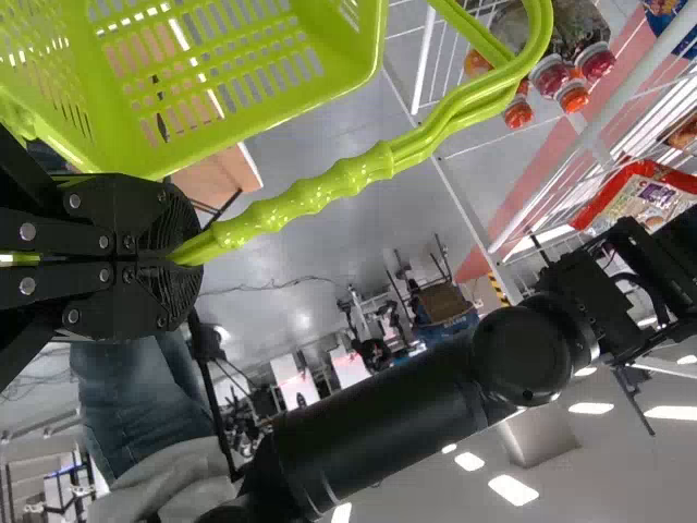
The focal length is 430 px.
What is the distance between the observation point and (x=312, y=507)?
0.32 meters

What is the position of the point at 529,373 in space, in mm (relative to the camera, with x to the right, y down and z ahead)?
(131, 84, 307)

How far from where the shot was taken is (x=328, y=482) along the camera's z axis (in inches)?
12.50

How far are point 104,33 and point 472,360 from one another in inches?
14.82

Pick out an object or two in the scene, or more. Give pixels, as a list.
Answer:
- green basket (364, 55)

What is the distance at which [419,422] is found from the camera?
0.32 m

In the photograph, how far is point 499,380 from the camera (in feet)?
1.01

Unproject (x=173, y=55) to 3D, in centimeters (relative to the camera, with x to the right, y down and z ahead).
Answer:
(-13.9, -16.2, 34.0)

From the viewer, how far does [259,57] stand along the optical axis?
1.129 feet

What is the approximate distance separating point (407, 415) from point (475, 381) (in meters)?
0.06

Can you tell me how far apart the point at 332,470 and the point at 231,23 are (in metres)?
0.36

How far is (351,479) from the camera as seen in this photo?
321 mm

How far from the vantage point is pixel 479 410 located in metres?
0.32

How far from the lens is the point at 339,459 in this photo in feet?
1.04

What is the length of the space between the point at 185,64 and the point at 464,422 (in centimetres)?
35.6
